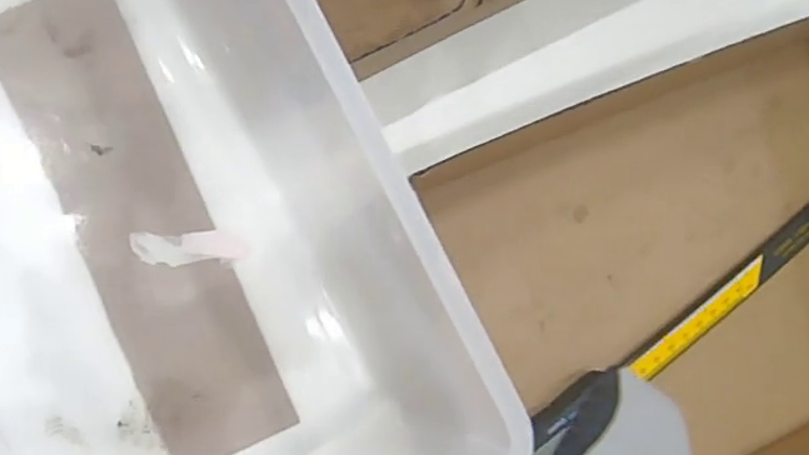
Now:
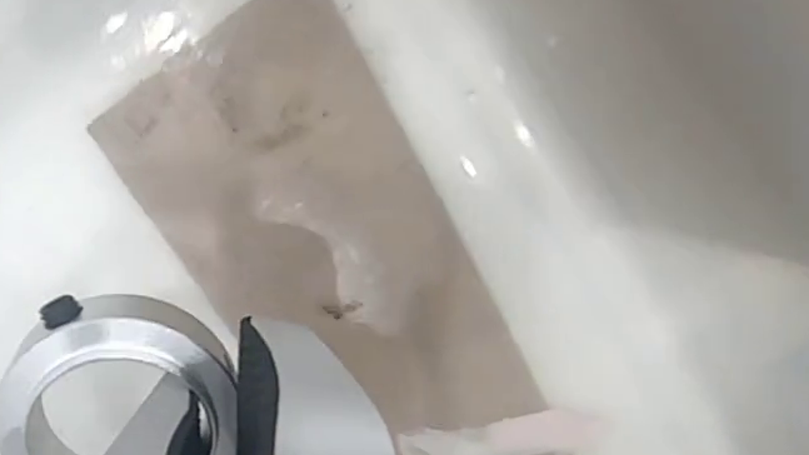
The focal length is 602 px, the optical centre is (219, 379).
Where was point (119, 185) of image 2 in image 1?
out of view
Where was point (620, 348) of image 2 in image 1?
[254, 200]
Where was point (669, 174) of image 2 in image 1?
[273, 108]
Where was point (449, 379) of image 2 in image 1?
[160, 204]
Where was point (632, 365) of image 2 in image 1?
[261, 211]
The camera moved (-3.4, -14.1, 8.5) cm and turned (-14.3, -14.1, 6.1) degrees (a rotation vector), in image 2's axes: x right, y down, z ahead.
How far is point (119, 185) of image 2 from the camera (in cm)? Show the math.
Match in image 1: out of view, so can't triangulate
Estimated depth ≈ 14.2 cm
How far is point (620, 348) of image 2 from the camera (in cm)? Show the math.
Match in image 1: (254, 200)
Lens distortion: too large to triangulate
Estimated depth ≈ 14.6 cm
